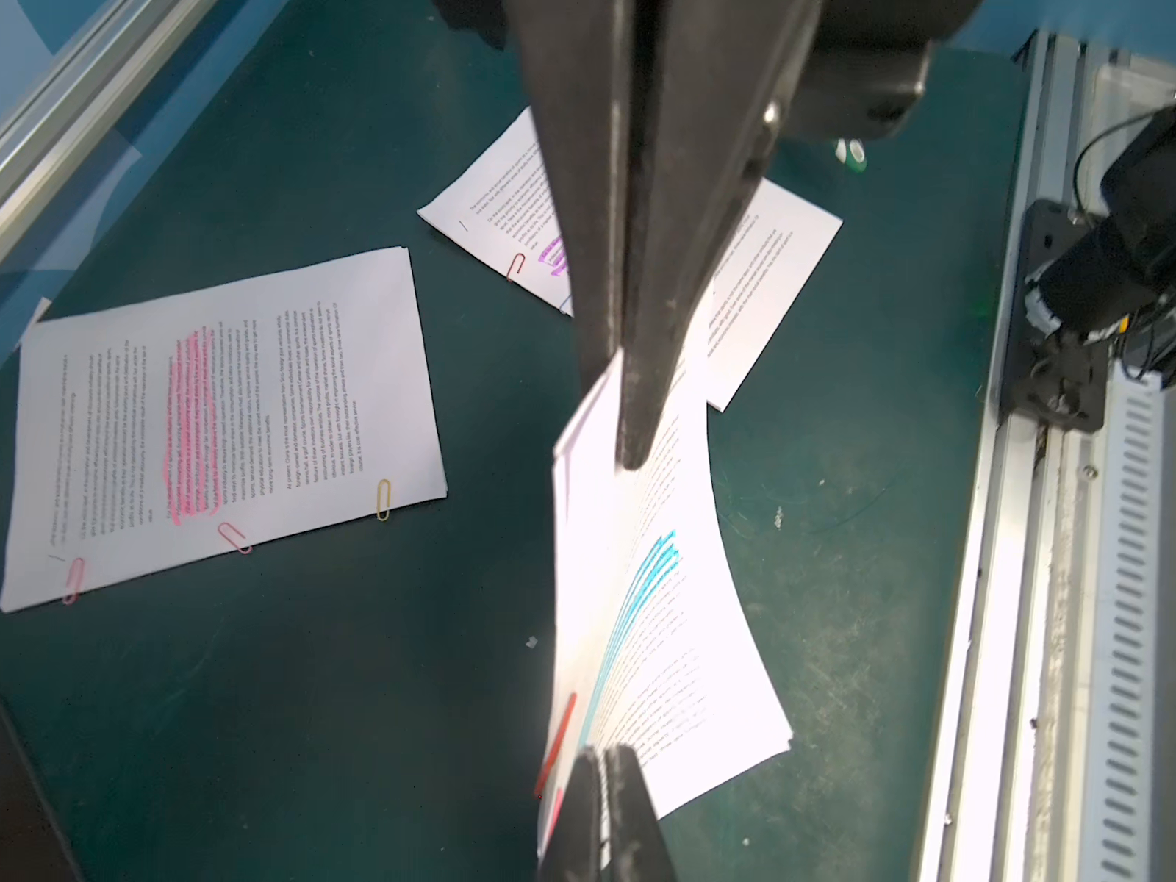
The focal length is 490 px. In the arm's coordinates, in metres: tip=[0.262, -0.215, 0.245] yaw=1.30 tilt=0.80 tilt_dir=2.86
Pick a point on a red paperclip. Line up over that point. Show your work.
Red paperclip: pixel (76, 567)
Going straight down, the gripper lands at: (600, 691)
Offset right in the image ≈ -0.352 m
Offset up in the image ≈ 0.074 m
Image right, in the arm's axes = (cos(yaw), sin(yaw)) = (cos(1.30), sin(1.30)) = (0.267, 0.964)
Image up, in the arm's axes = (-sin(yaw), cos(yaw)) = (-0.964, 0.267)
Move = offset right · image right + offset up · image up = -0.352 · (0.267, 0.964) + 0.074 · (-0.964, 0.267) = (-0.165, -0.320) m
Target = tip + move = (0.262, -0.215) + (-0.165, -0.320) = (0.097, -0.535) m
Distance to move = √((-0.165)² + (-0.320)²) = 0.360 m
Lined up already (within 0.02 m)? 0.360 ≥ 0.02, so no
